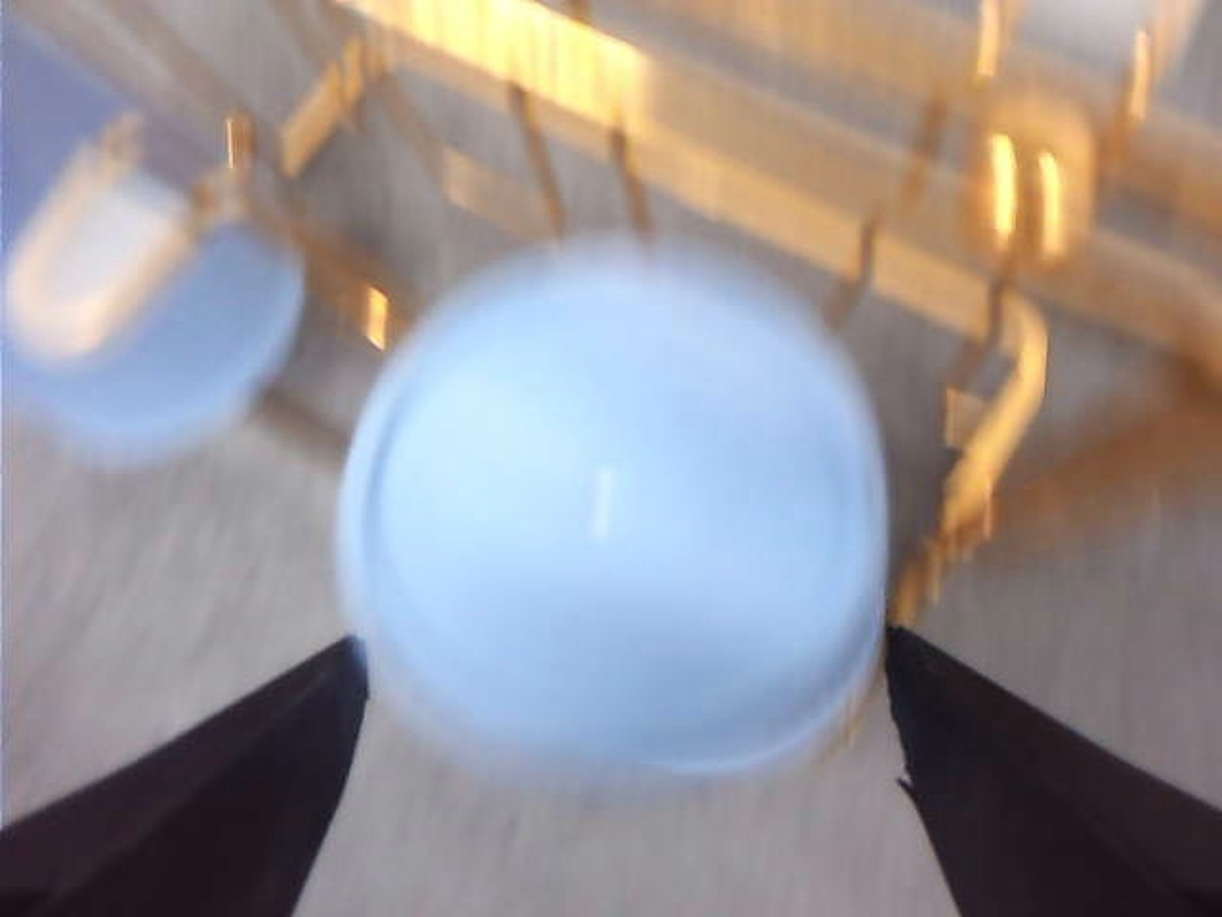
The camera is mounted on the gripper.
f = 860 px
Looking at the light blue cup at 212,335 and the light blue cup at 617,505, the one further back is the light blue cup at 212,335.
